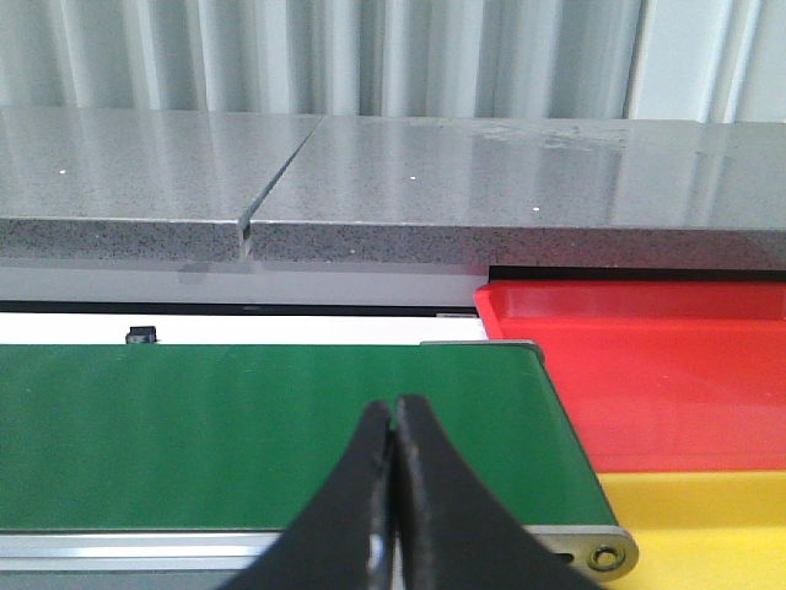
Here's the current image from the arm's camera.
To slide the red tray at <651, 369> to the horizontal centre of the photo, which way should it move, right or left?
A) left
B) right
A
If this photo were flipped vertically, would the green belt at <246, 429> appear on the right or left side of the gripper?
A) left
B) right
A
